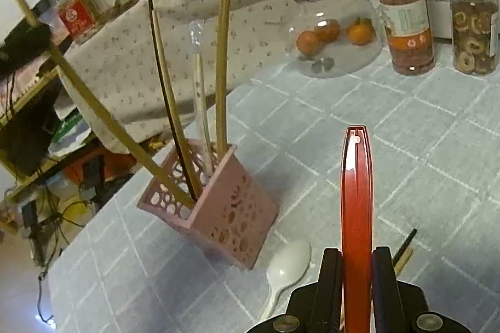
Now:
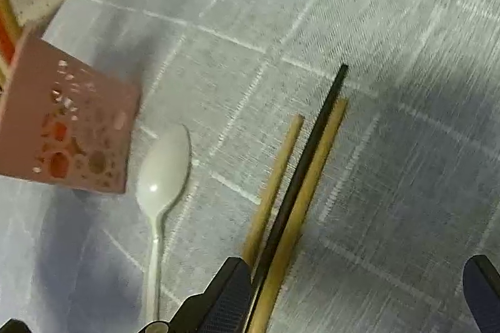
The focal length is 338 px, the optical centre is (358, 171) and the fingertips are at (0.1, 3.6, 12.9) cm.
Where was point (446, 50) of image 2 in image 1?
[475, 228]
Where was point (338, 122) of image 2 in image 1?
[405, 262]
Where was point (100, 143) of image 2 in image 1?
[248, 233]
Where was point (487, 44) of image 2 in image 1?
out of view
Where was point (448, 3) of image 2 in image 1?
[483, 197]
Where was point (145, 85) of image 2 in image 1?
[283, 207]
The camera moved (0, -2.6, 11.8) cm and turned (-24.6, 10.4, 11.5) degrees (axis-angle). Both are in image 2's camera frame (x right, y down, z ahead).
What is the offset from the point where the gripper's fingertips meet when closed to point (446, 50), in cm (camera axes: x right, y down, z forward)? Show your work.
Same point in image 1: (475, 228)
Lens distortion: too large to triangulate
Estimated depth ≈ 16.1 cm
Right of the camera ≈ 4.5 cm
Down from the camera ≈ -6.2 cm
Offset = (right, down, depth) - fingertips = (4.5, -6.2, 16.1) - (0.1, 3.6, 12.9) = (4.4, -9.8, 3.2) cm
If I closed now, would that point be between the fingertips? no
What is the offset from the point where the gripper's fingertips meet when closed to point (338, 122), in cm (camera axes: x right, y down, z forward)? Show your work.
Same point in image 1: (405, 262)
Lens distortion: too large to triangulate
Estimated depth ≈ 16.1 cm
Right of the camera = (x - centre x) · depth / focal length = (338 - 358) · 16.1 / 338 = -1.0 cm
Down from the camera = (y - centre y) · depth / focal length = (122 - 171) · 16.1 / 338 = -2.3 cm
Offset = (right, down, depth) - fingertips = (-1.0, -2.3, 16.1) - (0.1, 3.6, 12.9) = (-1.1, -5.9, 3.2) cm
If I closed now, would that point be between the fingertips? no
